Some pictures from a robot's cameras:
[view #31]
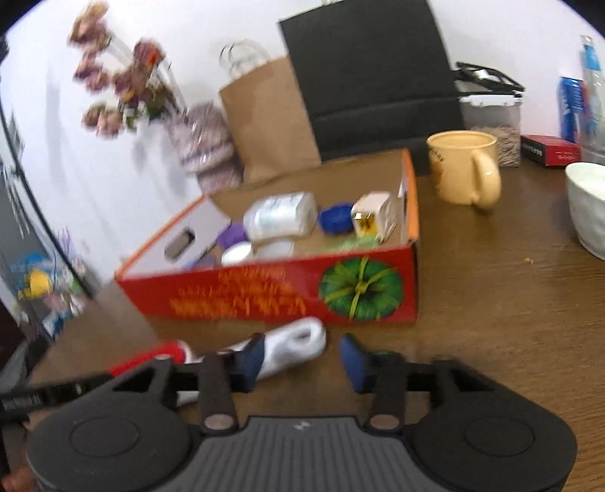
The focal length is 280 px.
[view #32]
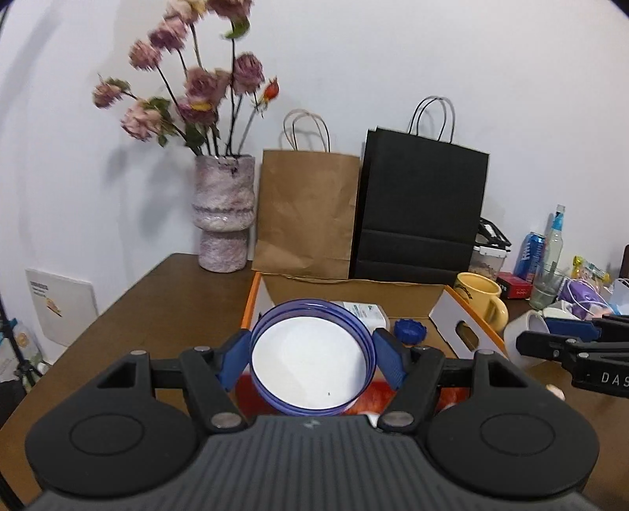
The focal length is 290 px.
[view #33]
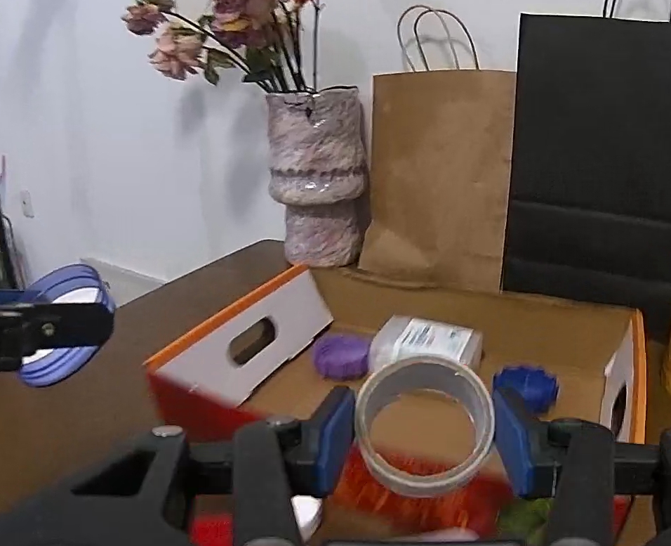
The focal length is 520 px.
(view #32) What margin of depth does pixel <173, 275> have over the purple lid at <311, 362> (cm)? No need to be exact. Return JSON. {"answer_cm": 42}
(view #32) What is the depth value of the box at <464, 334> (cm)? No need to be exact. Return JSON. {"answer_cm": 40}
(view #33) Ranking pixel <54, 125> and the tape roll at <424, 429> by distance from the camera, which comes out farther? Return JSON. {"answer": "pixel <54, 125>"}
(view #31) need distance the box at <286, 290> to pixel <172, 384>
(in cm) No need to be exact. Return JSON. {"answer_cm": 14}
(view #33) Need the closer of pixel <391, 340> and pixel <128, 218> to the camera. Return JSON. {"answer": "pixel <391, 340>"}
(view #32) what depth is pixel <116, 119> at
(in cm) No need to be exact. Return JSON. {"answer_cm": 58}
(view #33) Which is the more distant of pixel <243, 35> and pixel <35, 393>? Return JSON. {"answer": "pixel <243, 35>"}
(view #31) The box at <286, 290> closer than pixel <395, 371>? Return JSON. {"answer": false}
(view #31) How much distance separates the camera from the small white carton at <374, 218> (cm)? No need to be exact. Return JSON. {"answer_cm": 28}
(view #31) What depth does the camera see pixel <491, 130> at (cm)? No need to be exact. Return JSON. {"answer_cm": 33}
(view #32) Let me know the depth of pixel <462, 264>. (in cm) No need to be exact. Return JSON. {"answer_cm": 58}
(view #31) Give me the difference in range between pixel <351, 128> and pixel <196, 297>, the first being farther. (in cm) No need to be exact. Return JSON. {"answer_cm": 17}
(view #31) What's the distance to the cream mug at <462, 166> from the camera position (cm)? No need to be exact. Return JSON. {"answer_cm": 27}
